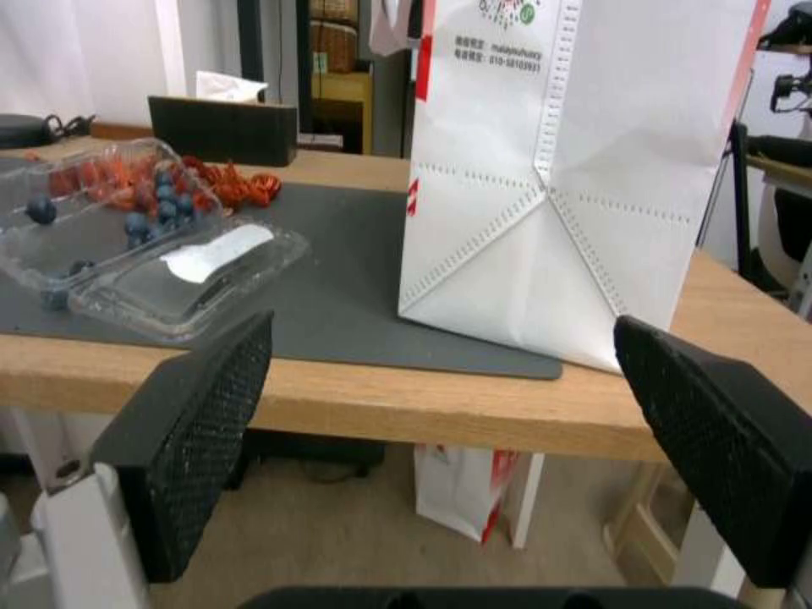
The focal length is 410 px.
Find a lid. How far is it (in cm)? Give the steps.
Location: (203, 270)
Edge pixels: (113, 322), (295, 233)
Span in pixels = sqrt((295 - 113)^2 + (322 - 233)^2) = 203 px
True span ≈ 20.3 cm
Distance = focal length * true span / span in pixels = 410 * 20.3 / 203 = 41.0 cm
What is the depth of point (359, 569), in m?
1.07
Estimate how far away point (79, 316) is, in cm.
32.3
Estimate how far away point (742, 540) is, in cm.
7.8
